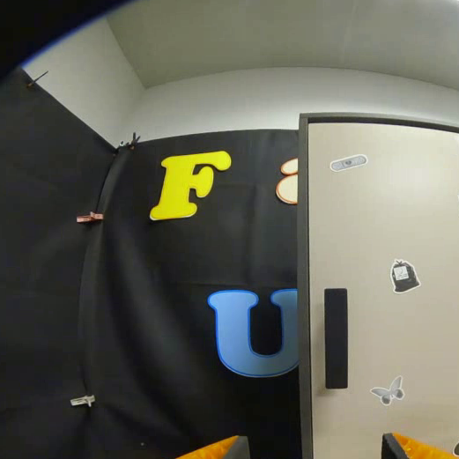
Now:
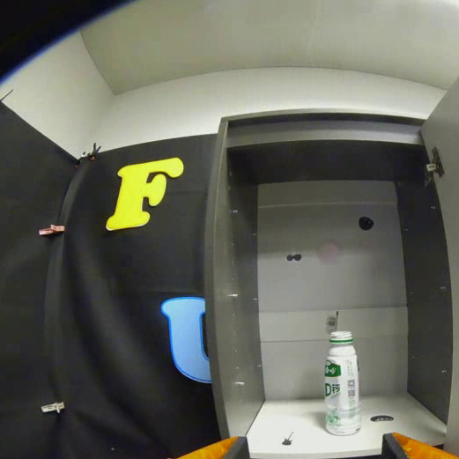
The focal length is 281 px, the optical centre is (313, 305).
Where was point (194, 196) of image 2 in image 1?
[242, 190]
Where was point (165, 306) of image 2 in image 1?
[212, 298]
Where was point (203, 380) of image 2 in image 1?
[249, 374]
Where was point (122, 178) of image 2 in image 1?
[166, 168]
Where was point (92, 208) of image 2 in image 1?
[133, 197]
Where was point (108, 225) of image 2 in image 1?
[152, 214]
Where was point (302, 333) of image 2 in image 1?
hidden
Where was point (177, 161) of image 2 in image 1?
[224, 155]
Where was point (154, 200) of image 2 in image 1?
[202, 192]
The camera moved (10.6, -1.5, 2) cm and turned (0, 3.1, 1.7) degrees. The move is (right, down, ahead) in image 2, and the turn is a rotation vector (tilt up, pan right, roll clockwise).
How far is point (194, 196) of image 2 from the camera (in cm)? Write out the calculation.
In image 1: (242, 190)
Lens distortion: too large to triangulate
Depth ≈ 81.9 cm
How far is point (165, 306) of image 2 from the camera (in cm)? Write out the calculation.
In image 1: (212, 298)
Lens distortion: too large to triangulate
Depth ≈ 79.1 cm
